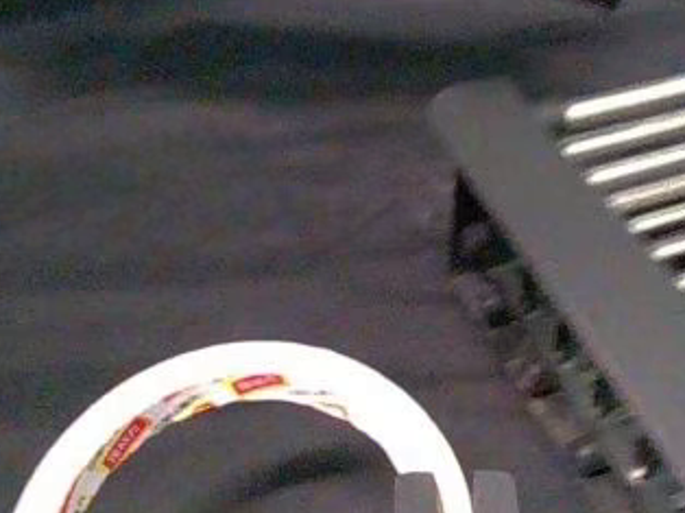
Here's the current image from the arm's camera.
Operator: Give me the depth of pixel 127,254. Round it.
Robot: 34 cm.
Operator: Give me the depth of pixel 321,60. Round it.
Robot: 44 cm.
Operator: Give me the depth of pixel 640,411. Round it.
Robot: 17 cm.
